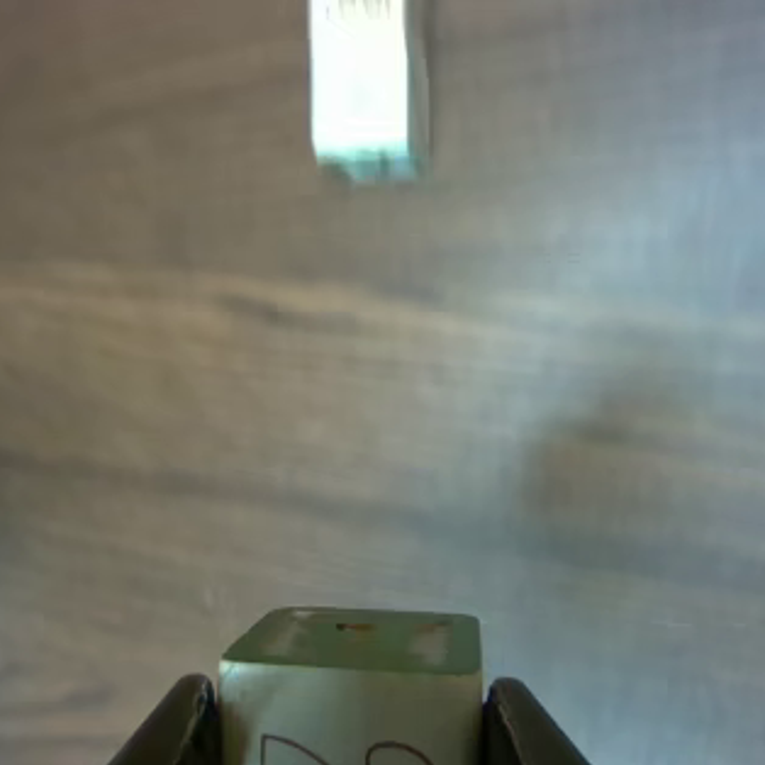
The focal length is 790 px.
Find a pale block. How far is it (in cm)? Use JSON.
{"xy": [347, 683], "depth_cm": 8.5}
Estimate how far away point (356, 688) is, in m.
0.085
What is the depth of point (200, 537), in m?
0.294
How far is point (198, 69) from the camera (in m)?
0.280
